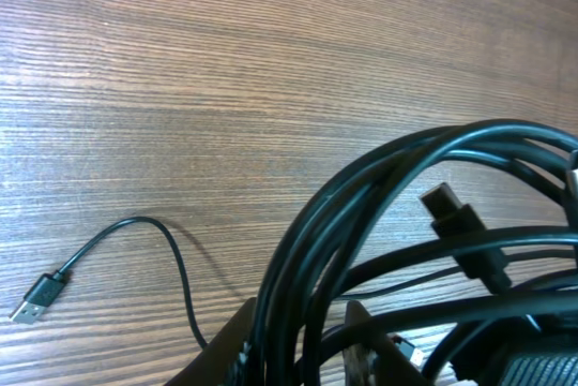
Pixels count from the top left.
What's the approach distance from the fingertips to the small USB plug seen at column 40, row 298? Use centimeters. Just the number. 8.1
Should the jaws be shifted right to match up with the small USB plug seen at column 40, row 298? no
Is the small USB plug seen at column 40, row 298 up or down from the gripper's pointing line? down
